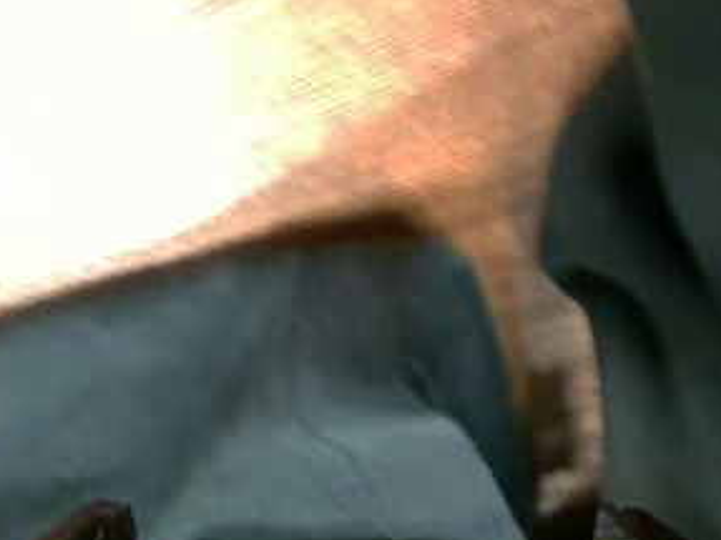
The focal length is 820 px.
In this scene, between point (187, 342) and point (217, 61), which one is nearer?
point (217, 61)

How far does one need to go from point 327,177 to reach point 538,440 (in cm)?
6.5

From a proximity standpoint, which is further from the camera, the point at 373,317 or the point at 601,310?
the point at 373,317

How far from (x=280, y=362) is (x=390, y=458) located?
0.098 feet

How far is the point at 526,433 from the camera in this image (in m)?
0.157

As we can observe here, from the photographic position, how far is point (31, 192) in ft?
0.493

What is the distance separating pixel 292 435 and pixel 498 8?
0.093 metres

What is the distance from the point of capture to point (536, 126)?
128 mm

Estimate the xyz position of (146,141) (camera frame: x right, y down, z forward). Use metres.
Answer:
(-0.037, -0.022, 0.141)

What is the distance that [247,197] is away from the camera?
0.143m

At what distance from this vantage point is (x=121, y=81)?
0.136 meters

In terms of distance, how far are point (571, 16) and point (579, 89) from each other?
1.1 cm

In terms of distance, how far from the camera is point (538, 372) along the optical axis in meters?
0.150

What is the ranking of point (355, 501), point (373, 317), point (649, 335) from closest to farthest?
point (649, 335) → point (373, 317) → point (355, 501)

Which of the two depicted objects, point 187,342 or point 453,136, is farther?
point 187,342

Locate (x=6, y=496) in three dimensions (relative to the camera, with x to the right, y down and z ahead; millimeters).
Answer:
(-83, 53, 192)

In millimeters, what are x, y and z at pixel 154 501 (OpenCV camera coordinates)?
(-46, 52, 184)

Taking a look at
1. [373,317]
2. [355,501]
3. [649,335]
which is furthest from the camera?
[355,501]

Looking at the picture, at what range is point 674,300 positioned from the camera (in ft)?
0.391

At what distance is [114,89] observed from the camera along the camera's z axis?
13.7cm

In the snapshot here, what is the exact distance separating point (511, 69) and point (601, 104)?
0.015m

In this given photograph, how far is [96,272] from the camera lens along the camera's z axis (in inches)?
6.14

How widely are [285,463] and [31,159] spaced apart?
7.8 cm
